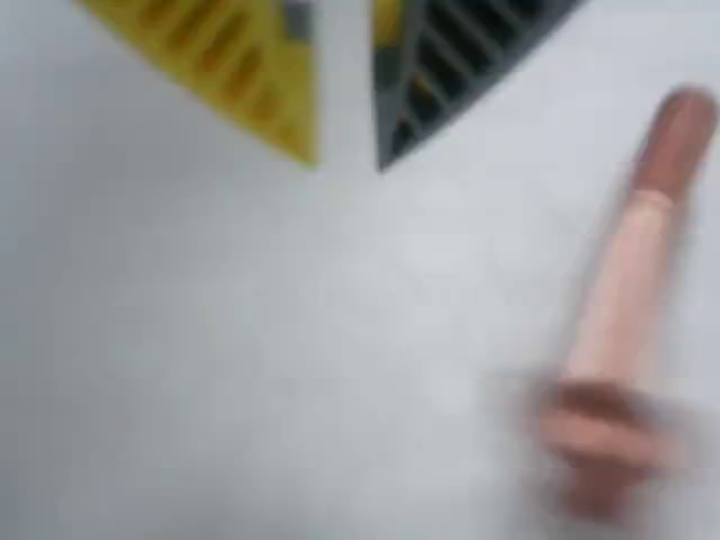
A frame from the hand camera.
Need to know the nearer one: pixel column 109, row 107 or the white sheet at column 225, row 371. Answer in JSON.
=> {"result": "pixel column 109, row 107"}
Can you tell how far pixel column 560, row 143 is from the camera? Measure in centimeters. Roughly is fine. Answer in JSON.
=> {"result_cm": 15}
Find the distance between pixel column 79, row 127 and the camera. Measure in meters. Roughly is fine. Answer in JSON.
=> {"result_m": 0.15}
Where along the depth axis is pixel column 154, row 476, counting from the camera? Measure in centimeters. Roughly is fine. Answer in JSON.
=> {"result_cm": 23}
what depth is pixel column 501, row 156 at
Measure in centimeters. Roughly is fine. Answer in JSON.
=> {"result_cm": 16}
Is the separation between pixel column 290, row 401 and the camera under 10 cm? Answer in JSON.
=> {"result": false}
